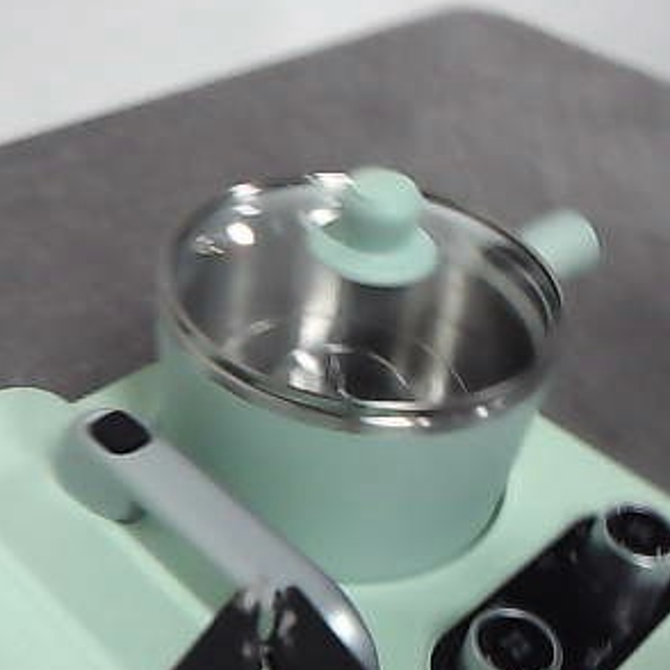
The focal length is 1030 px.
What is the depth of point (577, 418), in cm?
57.8
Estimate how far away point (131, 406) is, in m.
0.463
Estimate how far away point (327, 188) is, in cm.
45.6
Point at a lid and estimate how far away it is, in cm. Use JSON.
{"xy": [345, 299], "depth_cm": 46.9}
